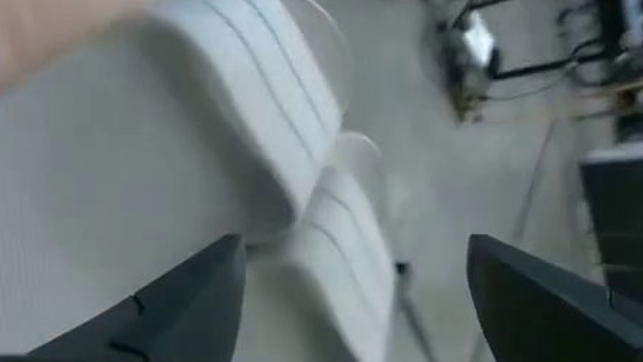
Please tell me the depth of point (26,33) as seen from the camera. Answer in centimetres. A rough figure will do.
The camera is 29 centimetres from point (26,33).
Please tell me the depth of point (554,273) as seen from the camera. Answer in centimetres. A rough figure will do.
The camera is 9 centimetres from point (554,273).
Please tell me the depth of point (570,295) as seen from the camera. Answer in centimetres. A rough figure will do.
The camera is 8 centimetres from point (570,295).
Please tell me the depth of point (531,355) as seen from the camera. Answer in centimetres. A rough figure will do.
The camera is 8 centimetres from point (531,355).
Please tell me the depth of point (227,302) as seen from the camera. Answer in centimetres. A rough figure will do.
The camera is 9 centimetres from point (227,302).
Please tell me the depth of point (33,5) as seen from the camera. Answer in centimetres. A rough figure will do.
The camera is 30 centimetres from point (33,5).
